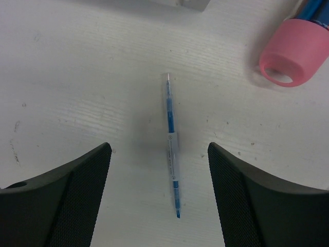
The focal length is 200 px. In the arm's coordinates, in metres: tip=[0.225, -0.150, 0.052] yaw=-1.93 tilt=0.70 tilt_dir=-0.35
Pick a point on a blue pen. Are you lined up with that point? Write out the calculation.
Blue pen: at (170, 154)
Where the gripper would land if lowered vertically: (159, 143)
Error right in the image: about 0.012 m
Error up in the image: about -0.012 m
Image right, in the arm's axes = (cos(yaw), sin(yaw)) = (cos(-1.93), sin(-1.93)) = (-0.352, -0.936)
Image up, in the arm's axes = (-sin(yaw), cos(yaw)) = (0.936, -0.352)
Move = error right * image right + error up * image up = 0.012 * (-0.352, -0.936) + (-0.012) * (0.936, -0.352) = (-0.015, -0.007) m
Target = tip + move = (0.225, -0.150) + (-0.015, -0.007) = (0.210, -0.157) m
Distance to move = sqrt((-0.015)^2 + (-0.007)^2) = 0.017 m
Lined up (within 0.02 m)? 0.017 < 0.02, so yes
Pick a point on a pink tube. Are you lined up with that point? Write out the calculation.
Pink tube: at (296, 51)
Where the gripper would land if lowered vertically: (159, 143)
Error right in the image: about 0.100 m
Error up in the image: about 0.078 m
Image right, in the arm's axes = (cos(yaw), sin(yaw)) = (cos(-1.93), sin(-1.93)) = (-0.352, -0.936)
Image up, in the arm's axes = (-sin(yaw), cos(yaw)) = (0.936, -0.352)
Move = error right * image right + error up * image up = 0.100 * (-0.352, -0.936) + 0.078 * (0.936, -0.352) = (0.038, -0.121) m
Target = tip + move = (0.225, -0.150) + (0.038, -0.121) = (0.263, -0.271) m
Distance to move = sqrt(0.038^2 + (-0.121)^2) = 0.127 m
Lined up (within 0.02 m)? 0.127 >= 0.02, so no
